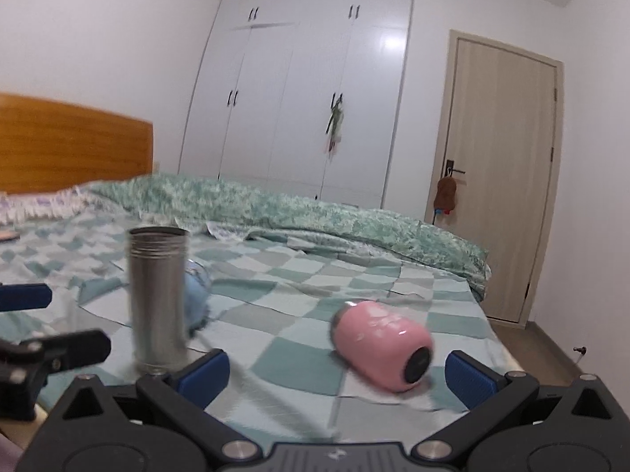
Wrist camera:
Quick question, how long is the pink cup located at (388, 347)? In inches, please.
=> 4.6
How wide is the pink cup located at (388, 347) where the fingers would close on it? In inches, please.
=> 2.9
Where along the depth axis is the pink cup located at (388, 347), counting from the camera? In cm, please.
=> 31.6
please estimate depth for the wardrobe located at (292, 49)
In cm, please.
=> 202.4
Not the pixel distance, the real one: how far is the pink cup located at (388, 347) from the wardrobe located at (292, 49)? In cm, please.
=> 247.6
